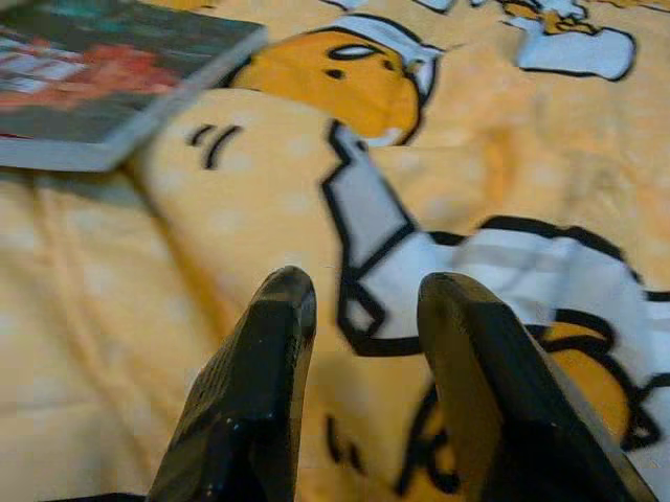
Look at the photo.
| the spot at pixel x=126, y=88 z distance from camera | 19.5 cm |
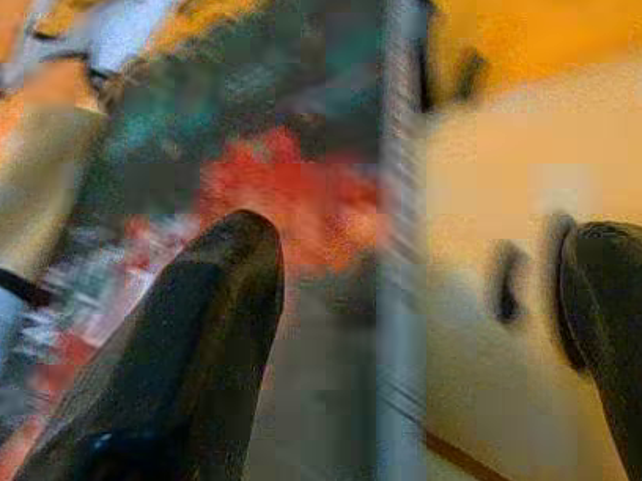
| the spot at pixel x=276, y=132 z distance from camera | 18.4 cm |
